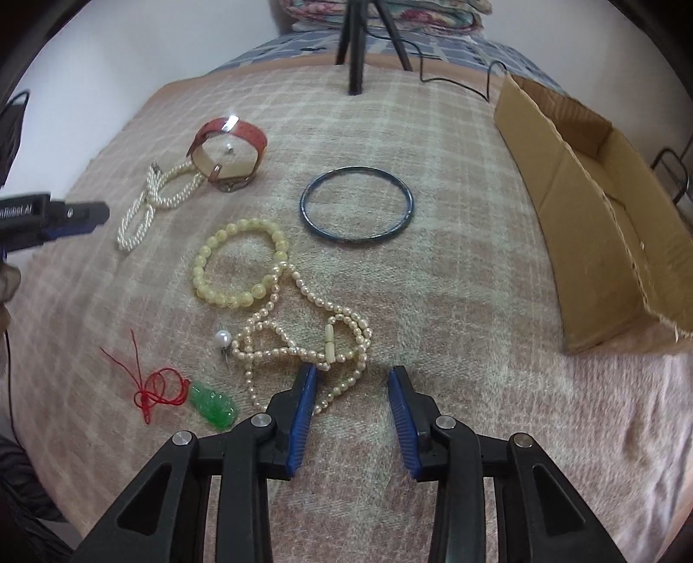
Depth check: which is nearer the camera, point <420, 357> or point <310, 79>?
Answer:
Point <420, 357>
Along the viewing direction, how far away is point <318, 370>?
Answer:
12.0 centimetres
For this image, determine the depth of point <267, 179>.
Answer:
17.6 centimetres
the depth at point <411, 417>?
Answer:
7.8 centimetres
